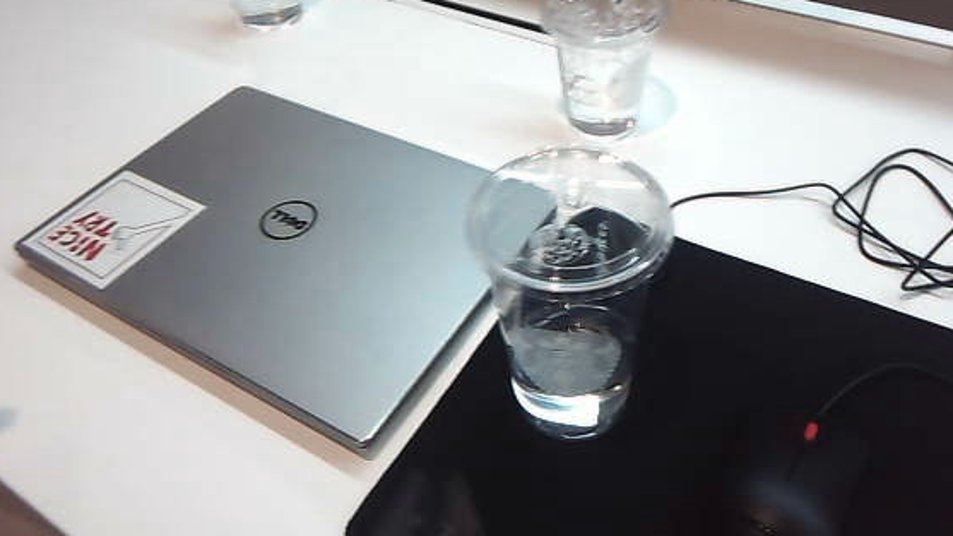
[INFO] distance from fingertips to the cup near 570,286 (centimeters): 23.8
